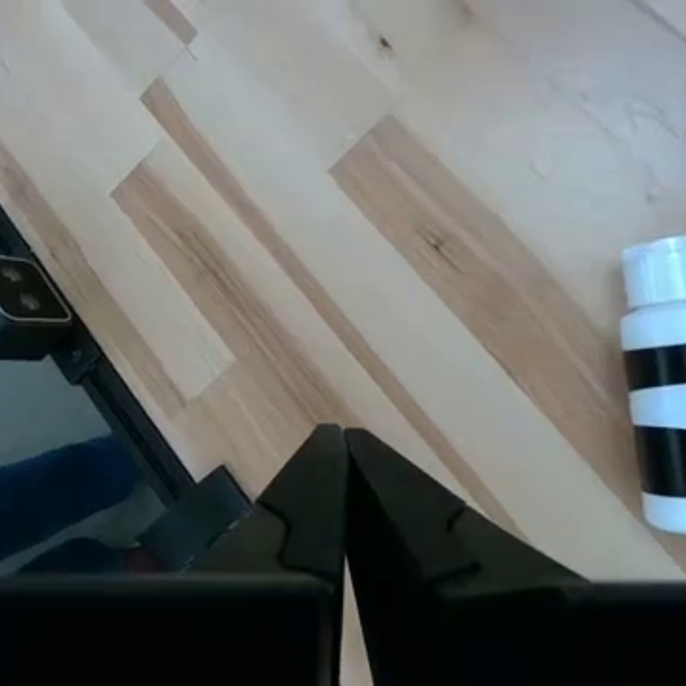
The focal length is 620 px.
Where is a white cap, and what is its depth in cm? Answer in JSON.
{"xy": [669, 275], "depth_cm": 20.6}
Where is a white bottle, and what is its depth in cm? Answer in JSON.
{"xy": [677, 332], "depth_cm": 20.2}
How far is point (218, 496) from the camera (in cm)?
28.5
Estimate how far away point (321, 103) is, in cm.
28.0
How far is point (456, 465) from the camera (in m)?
0.256
